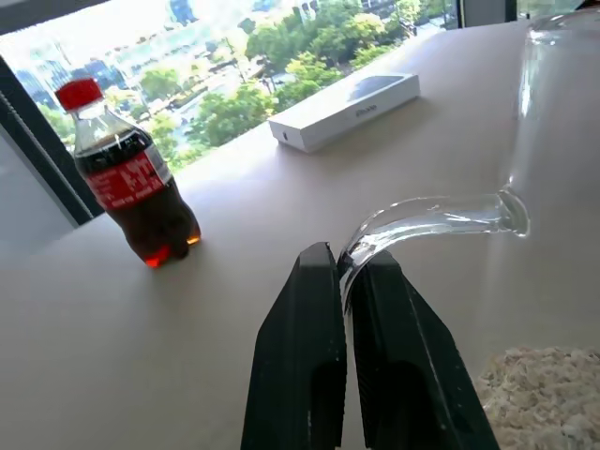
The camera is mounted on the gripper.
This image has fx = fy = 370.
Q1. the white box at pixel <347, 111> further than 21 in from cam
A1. Nope.

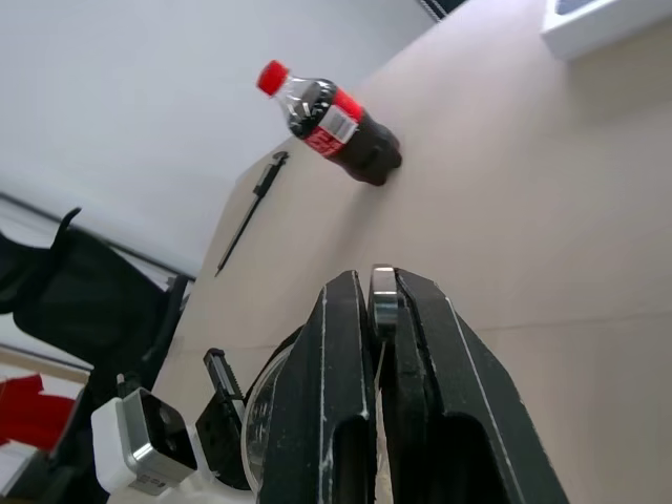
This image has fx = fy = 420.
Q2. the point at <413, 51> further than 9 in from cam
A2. Yep.

